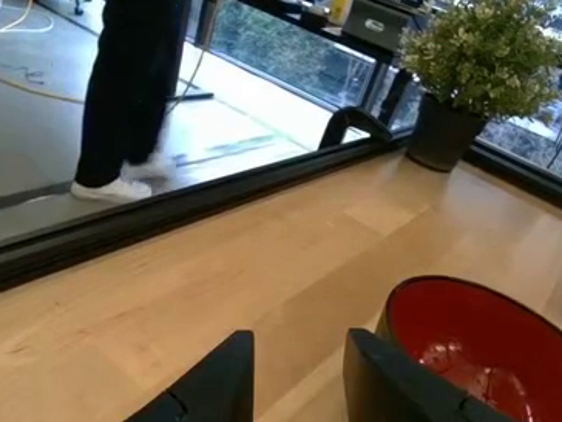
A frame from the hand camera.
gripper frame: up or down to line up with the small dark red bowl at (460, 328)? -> Down
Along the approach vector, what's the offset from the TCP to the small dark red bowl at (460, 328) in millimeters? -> 159 mm
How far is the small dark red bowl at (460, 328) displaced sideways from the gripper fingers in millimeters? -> Right 107 mm
